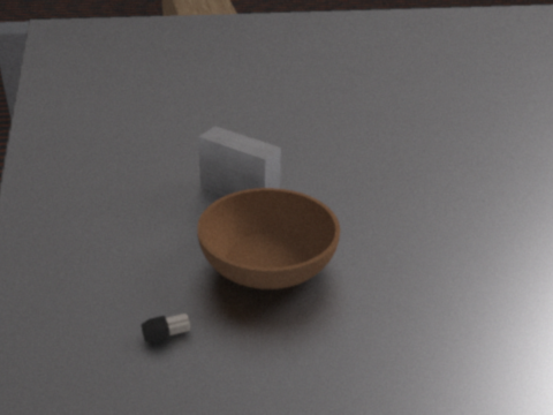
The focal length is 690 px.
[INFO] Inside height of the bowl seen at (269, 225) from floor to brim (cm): 3.3
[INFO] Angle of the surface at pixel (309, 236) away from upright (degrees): 47
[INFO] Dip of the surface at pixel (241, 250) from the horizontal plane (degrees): 0
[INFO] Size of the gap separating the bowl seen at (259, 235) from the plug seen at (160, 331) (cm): 4.2
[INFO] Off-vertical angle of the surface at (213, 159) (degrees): 0
